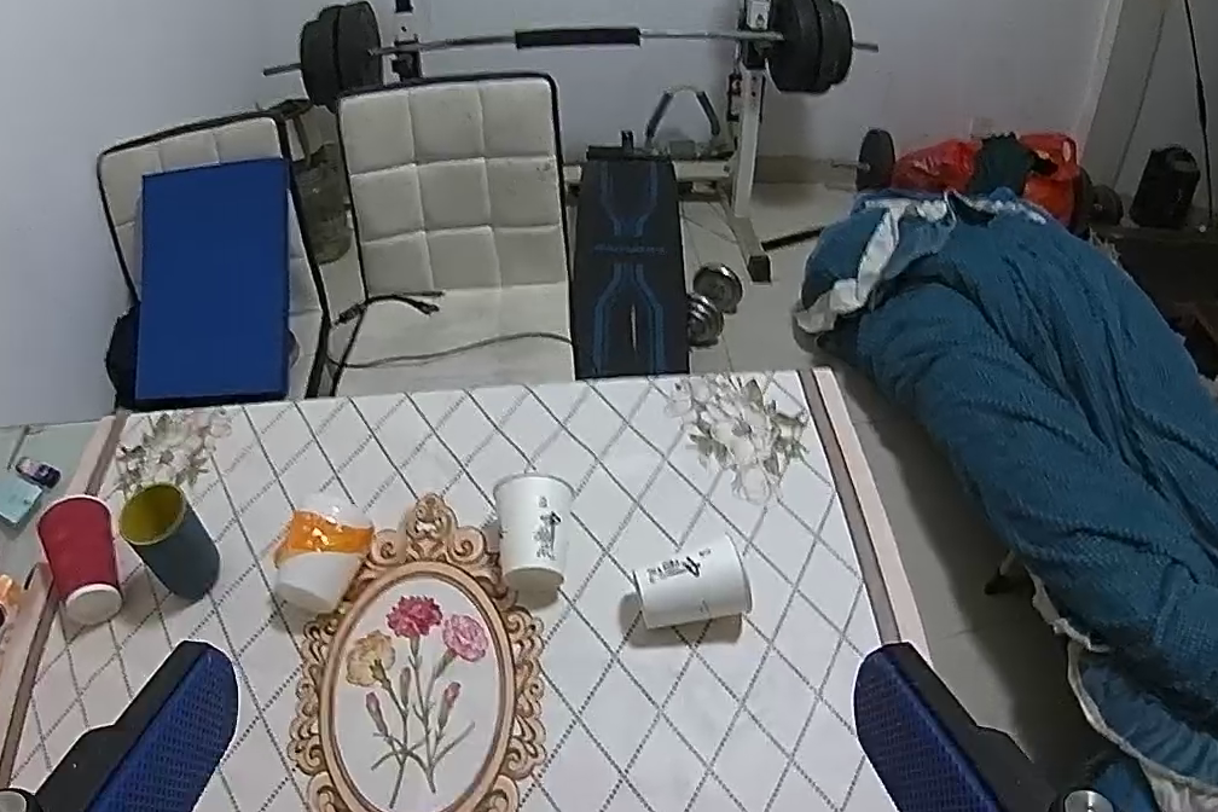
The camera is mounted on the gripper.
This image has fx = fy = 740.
Query: If the image is split into two equal columns numbered 0 and 1 from the left, which holds the orange-and-white cup at <322, 557>, column 1 or column 0?
Result: Column 0.
Query: Suppose the robot wants the dark teal cup at <170, 538> dead centre in its view. Should it rotate the camera right or left?
Result: Left.
Query: Would the white cup at <688, 580> have to move rightward in the image to sit directly above or below the dark teal cup at <170, 538>?
Result: No.
Query: Would it be false to say the orange-and-white cup at <322, 557> is to the left of the red paper cup at <80, 554> from the camera's view?
Result: Yes.
